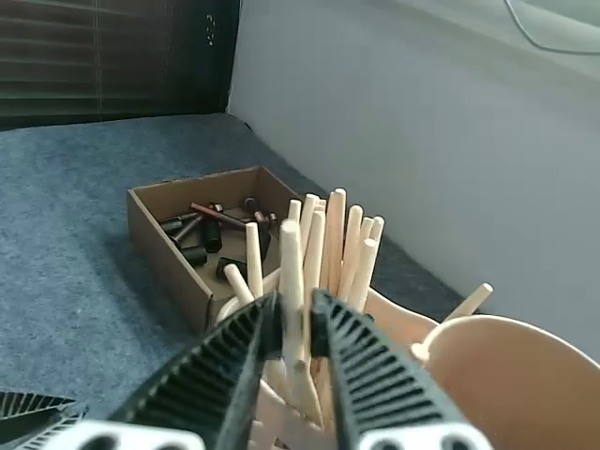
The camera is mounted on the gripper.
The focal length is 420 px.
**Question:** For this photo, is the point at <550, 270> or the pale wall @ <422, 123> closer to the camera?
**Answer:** the point at <550, 270>

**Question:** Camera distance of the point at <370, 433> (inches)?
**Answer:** approximately 3.1 inches

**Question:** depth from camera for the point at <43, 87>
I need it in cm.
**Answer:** approximately 66.7 centimetres

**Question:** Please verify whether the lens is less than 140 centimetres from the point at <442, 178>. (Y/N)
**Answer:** Y

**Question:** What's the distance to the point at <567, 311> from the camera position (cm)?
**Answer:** approximately 48.3 centimetres

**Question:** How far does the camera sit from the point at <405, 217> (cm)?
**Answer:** approximately 62.9 centimetres

